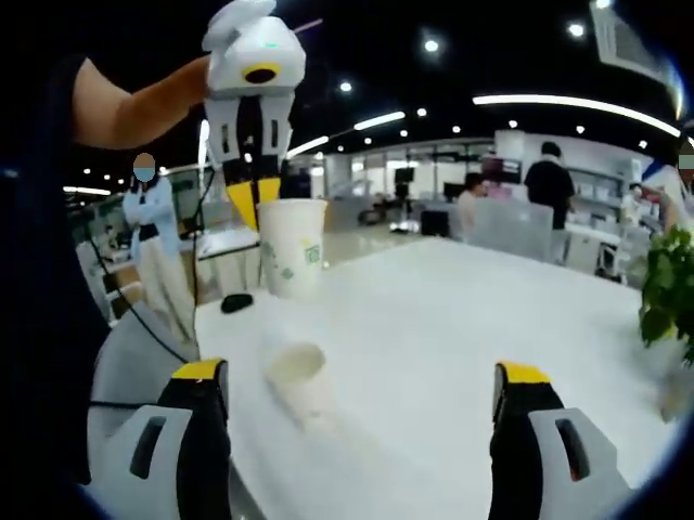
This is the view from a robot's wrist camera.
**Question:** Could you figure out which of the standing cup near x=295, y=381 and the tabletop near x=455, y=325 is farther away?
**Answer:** the tabletop

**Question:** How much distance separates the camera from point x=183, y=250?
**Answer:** roughly 141.7 centimetres

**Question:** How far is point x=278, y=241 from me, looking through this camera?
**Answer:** roughly 18.8 centimetres

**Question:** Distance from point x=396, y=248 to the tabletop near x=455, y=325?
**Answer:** roughly 65.2 centimetres

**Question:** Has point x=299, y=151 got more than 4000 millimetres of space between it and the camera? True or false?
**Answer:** true

